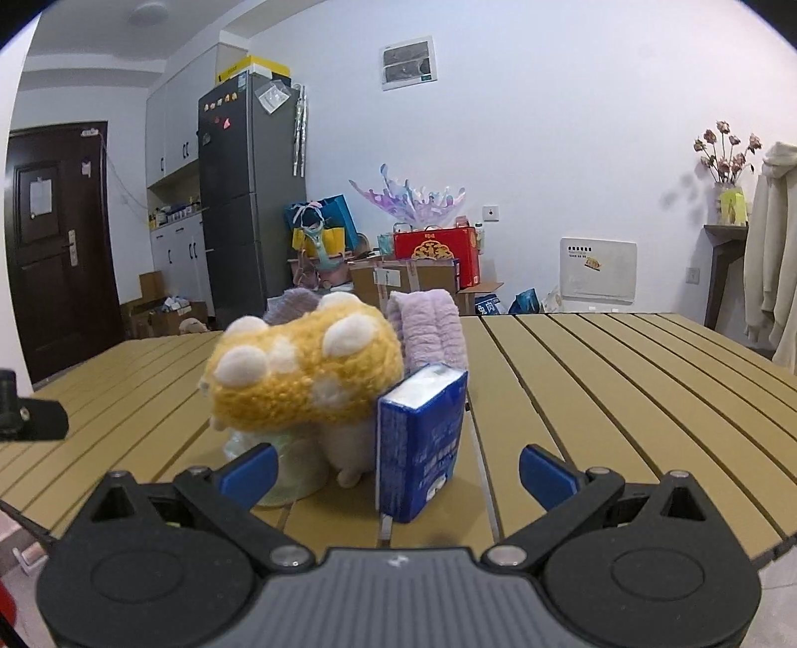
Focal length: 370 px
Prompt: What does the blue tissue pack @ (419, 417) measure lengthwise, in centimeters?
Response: 8.5 centimeters, roughly.

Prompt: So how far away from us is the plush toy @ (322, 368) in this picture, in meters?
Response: Close to 0.167 meters.

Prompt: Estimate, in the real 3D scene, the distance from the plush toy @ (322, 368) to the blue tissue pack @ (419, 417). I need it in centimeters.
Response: Best guess: 4.9 centimeters.

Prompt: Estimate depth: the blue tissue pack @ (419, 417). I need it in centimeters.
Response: It's roughly 16.3 centimeters from the lens.

